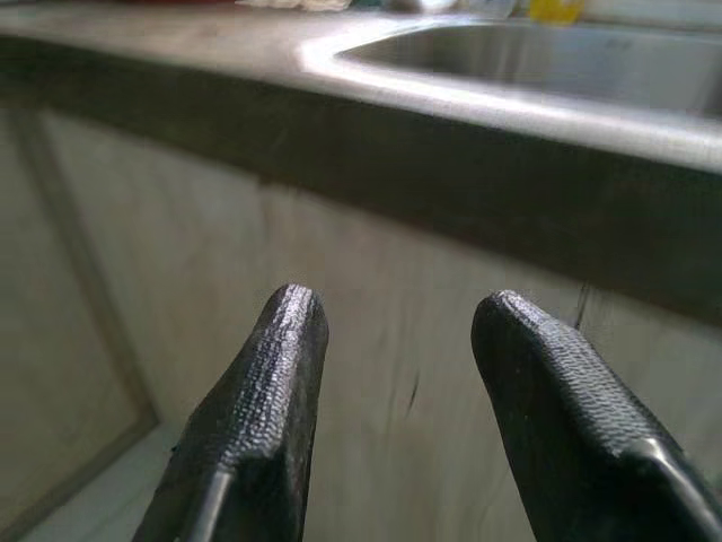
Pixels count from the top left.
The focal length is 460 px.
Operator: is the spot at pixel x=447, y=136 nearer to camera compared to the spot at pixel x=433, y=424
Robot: yes
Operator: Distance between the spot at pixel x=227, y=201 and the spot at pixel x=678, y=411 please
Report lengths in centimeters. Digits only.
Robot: 39.1
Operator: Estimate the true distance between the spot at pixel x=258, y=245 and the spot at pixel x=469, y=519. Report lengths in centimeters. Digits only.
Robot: 36.0
